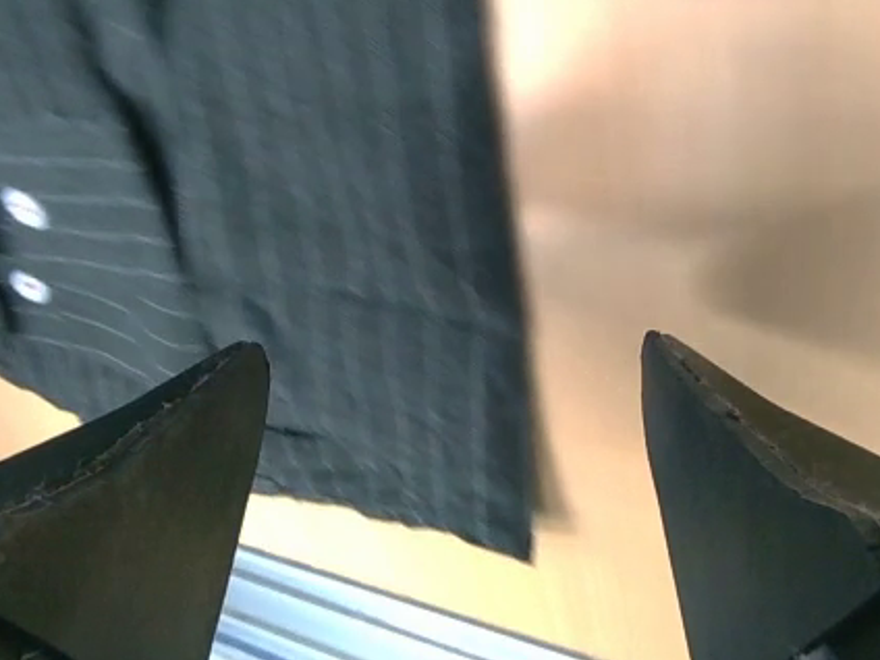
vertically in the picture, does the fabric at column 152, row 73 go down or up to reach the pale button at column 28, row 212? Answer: Down
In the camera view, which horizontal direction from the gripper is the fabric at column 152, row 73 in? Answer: Left
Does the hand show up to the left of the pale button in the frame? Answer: Nope
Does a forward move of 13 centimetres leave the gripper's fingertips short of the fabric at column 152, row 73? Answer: Nope
